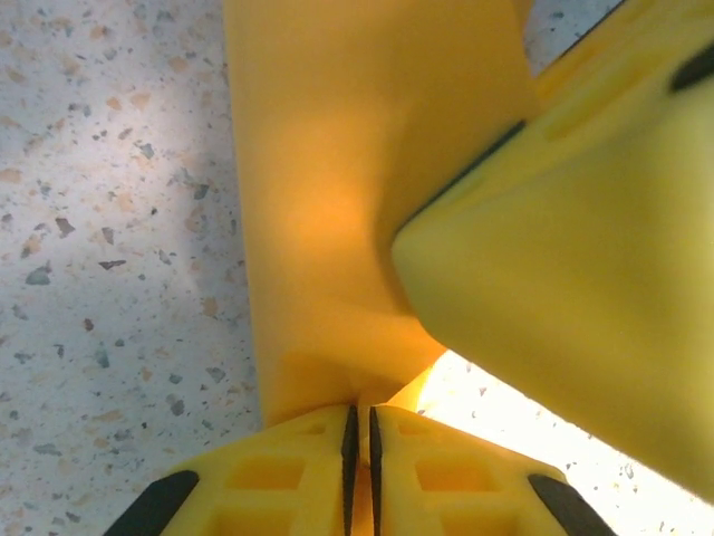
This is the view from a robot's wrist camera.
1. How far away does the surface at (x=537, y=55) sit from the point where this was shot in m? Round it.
0.10
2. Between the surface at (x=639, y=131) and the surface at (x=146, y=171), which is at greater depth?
surface at (x=146, y=171)
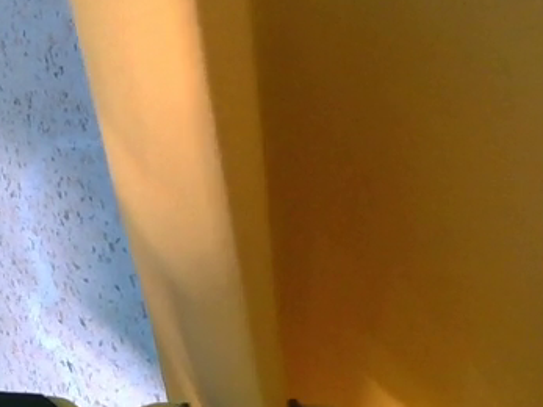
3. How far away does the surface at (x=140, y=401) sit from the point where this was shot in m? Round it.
0.17
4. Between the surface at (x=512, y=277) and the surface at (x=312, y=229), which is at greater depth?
surface at (x=312, y=229)
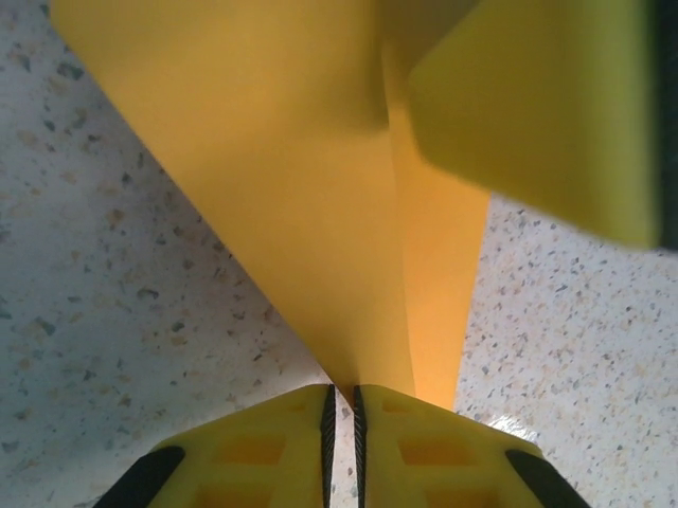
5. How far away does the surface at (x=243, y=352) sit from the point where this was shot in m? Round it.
0.11
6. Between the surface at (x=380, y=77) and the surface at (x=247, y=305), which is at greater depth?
surface at (x=247, y=305)
